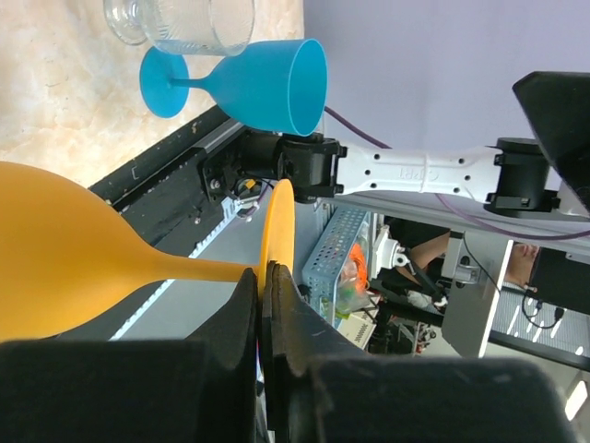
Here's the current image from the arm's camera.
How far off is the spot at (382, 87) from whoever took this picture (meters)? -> About 0.757 m.
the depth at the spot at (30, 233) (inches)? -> Around 5.3 in.
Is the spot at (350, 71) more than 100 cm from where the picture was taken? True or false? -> false
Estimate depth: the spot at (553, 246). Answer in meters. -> It's about 0.761 m away.
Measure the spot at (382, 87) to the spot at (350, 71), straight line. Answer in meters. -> Best guess: 0.067 m.
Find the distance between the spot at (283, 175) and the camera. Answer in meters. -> The depth is 0.513 m.
